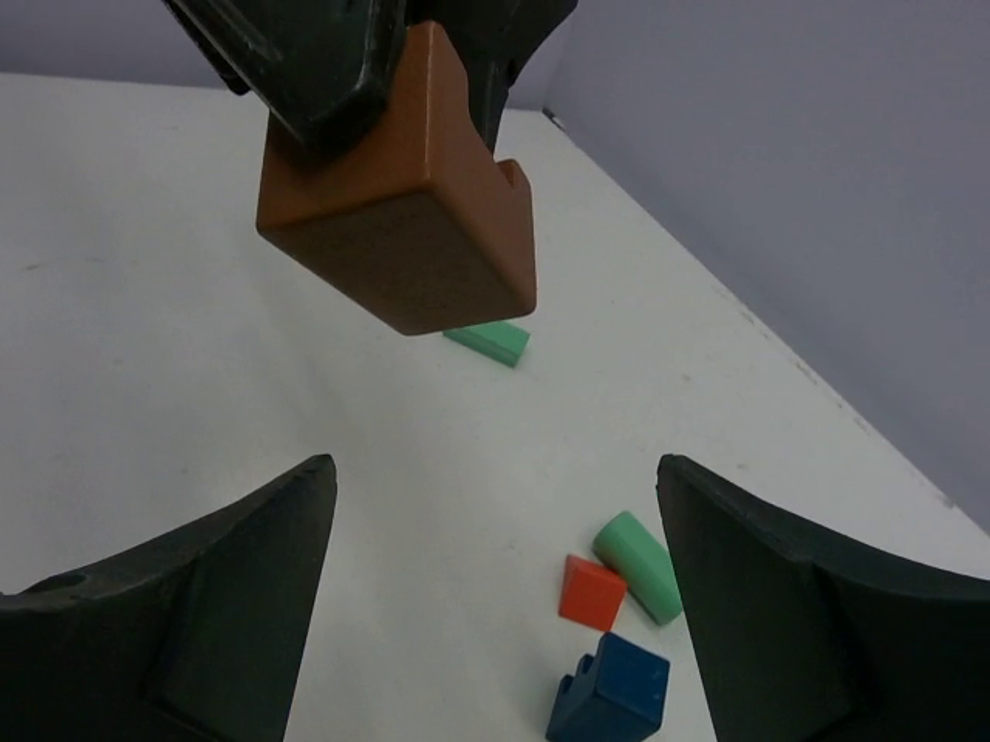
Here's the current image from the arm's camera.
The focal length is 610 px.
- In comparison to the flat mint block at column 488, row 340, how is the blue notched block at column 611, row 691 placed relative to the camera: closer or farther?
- closer
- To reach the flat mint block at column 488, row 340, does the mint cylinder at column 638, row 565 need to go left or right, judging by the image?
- left
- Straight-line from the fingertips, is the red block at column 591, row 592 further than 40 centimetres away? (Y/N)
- N
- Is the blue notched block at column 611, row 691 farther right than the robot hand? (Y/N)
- Y
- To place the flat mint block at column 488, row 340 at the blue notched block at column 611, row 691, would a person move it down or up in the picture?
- down
